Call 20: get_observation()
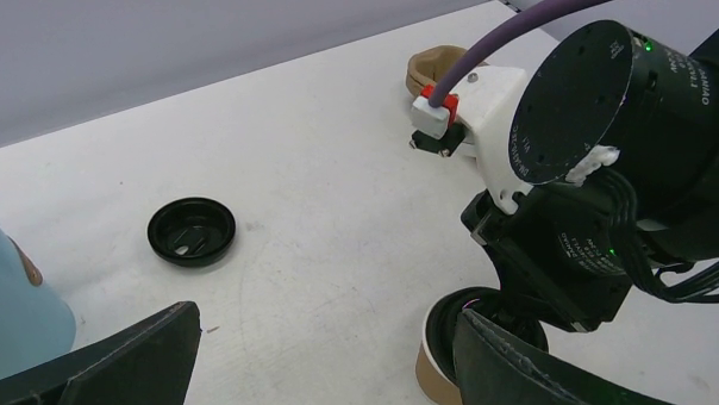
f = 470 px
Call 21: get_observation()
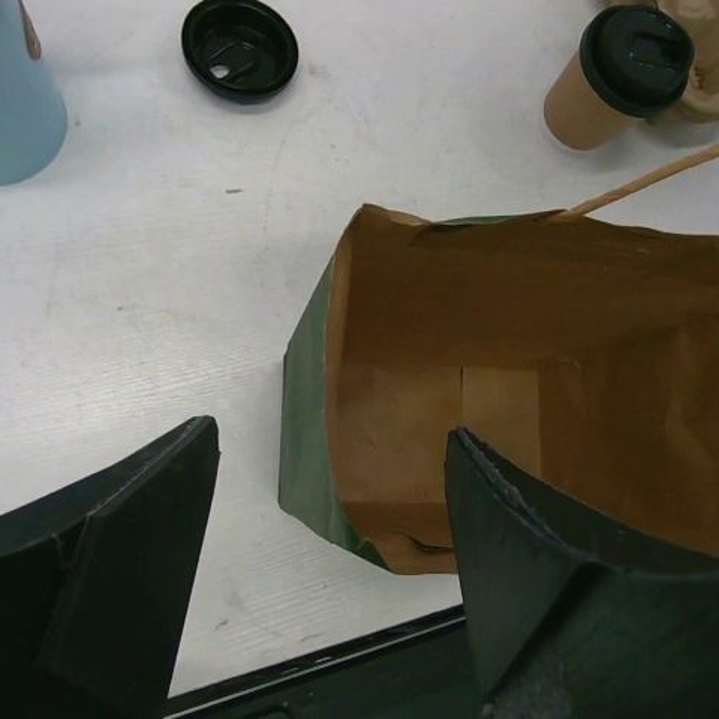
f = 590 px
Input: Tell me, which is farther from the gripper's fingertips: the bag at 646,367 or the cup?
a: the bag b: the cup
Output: b
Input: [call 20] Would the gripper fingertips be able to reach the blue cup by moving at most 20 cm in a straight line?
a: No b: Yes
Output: a
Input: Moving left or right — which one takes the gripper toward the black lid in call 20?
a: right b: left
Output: b
